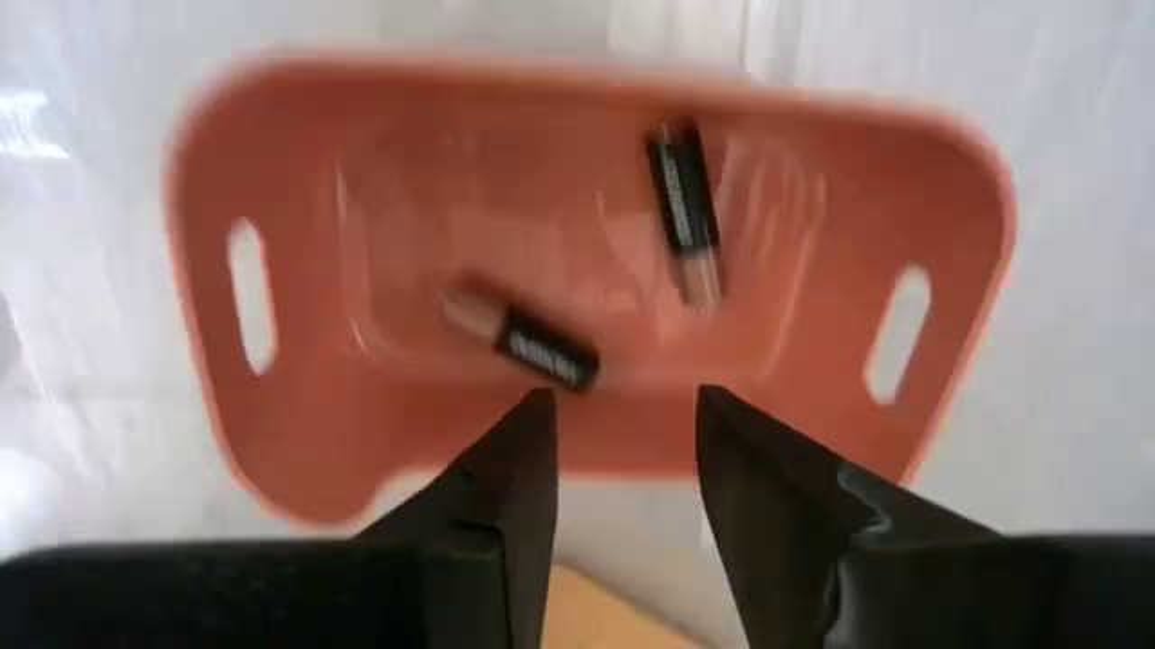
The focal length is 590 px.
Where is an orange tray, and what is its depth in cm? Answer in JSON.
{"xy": [383, 161], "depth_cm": 14.5}
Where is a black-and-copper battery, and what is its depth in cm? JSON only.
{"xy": [675, 154], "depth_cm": 14.2}
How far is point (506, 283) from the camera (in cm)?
16.4
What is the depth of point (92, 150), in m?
0.148
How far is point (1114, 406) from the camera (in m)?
0.196
